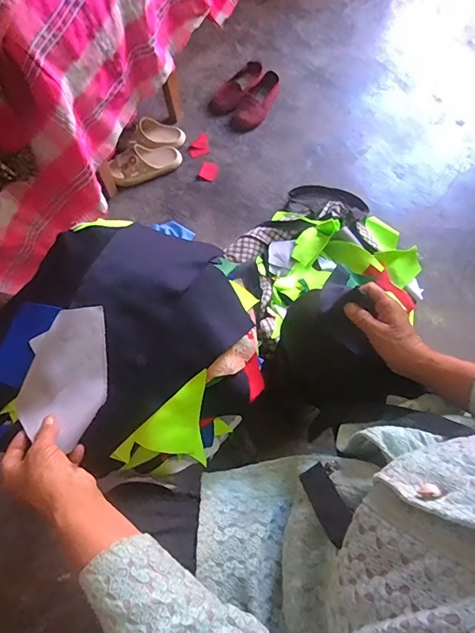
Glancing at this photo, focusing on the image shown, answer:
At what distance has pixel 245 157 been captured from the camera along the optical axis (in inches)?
48.41

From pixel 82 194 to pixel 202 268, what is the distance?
1.562ft

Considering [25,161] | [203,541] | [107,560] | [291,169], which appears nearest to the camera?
[107,560]

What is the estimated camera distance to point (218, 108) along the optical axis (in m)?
1.348

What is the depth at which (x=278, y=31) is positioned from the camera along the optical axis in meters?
1.470

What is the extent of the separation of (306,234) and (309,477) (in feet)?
2.248

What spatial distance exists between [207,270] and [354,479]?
312 millimetres

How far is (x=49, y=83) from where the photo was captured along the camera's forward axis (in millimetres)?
709

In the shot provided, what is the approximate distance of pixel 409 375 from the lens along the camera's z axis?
509mm

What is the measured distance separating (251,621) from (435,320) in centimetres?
88.2

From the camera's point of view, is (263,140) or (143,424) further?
(263,140)

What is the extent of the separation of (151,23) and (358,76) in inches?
33.94

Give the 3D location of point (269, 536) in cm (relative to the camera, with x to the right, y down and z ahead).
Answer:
(3.7, 25.9, 48.6)

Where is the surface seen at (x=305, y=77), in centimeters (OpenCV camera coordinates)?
(22.4, -79.0, 136.8)

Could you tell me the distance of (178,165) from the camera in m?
1.226

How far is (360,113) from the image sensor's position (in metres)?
1.324

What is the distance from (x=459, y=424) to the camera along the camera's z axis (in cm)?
45.1

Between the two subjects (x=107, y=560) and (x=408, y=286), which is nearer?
(x=107, y=560)

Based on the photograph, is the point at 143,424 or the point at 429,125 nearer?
the point at 143,424

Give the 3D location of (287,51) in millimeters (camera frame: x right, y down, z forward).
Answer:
(179, -946, 1476)

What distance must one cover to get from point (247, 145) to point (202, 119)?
0.662 ft

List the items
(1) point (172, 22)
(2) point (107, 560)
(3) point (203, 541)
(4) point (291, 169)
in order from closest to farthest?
1. (2) point (107, 560)
2. (3) point (203, 541)
3. (1) point (172, 22)
4. (4) point (291, 169)

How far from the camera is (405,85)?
4.593 ft
